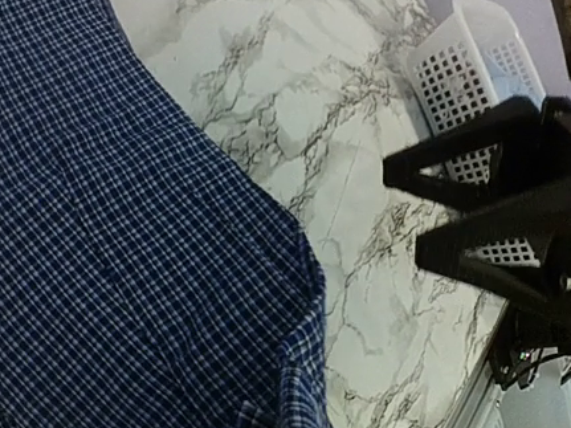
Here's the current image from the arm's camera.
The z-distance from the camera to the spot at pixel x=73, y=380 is 18.1 cm.
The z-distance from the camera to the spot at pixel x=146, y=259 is 21.3 cm.
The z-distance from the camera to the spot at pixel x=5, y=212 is 18.2 cm.
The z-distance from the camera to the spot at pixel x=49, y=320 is 18.2 cm.
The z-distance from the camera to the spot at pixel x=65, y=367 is 18.0 cm.
